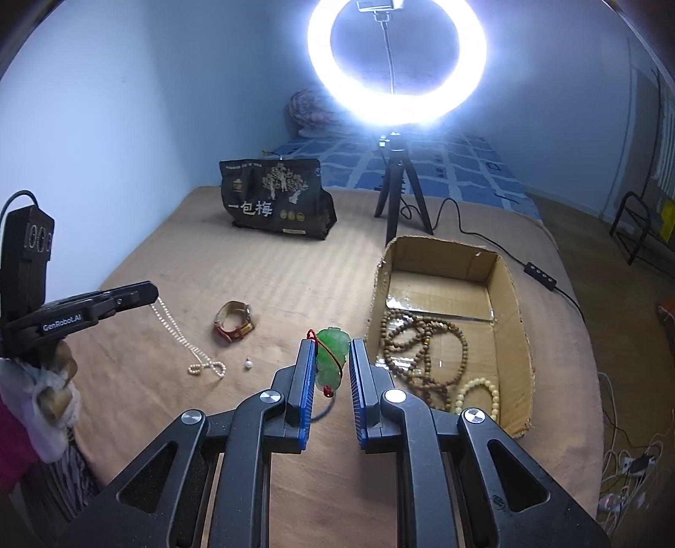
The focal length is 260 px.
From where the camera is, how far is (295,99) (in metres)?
0.952

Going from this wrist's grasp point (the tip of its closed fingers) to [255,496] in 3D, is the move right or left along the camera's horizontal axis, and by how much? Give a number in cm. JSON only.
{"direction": "left", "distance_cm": 1.8}

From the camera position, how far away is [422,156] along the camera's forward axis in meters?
0.831

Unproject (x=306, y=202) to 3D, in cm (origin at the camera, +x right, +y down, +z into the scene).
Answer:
(-4.4, -13.3, 43.0)

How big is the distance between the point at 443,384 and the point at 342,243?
297 mm

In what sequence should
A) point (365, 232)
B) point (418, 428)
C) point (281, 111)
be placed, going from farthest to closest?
1. point (281, 111)
2. point (365, 232)
3. point (418, 428)

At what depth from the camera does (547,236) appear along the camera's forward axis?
444 mm

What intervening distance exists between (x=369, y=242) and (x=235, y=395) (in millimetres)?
329

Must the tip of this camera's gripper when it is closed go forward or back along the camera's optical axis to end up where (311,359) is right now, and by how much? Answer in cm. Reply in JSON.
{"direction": "back", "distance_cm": 2.6}

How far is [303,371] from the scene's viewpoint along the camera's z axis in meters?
0.093

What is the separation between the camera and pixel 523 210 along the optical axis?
21.01 inches

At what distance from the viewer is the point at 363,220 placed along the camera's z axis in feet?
1.674

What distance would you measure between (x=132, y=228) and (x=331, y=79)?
577 millimetres

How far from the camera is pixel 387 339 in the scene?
0.965 ft

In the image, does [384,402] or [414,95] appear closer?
[384,402]

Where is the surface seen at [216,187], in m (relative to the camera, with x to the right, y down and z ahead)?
(-0.344, -0.274, 0.683)

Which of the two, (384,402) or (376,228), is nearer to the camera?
(384,402)

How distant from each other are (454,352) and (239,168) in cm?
47.9

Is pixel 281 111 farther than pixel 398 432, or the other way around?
pixel 281 111

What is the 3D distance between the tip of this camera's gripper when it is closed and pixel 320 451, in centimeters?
16.3

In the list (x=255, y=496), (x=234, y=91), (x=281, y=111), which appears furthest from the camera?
(x=281, y=111)

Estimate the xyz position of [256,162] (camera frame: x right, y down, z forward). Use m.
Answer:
(-0.138, -0.216, 0.426)

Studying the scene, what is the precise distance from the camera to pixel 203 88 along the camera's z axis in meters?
0.577

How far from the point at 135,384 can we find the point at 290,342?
24.9 centimetres

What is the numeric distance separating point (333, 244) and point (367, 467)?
1.166 ft

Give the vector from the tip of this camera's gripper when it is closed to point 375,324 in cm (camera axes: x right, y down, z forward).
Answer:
(4.7, 1.3, 15.2)

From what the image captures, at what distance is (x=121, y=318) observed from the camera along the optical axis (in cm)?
36.2
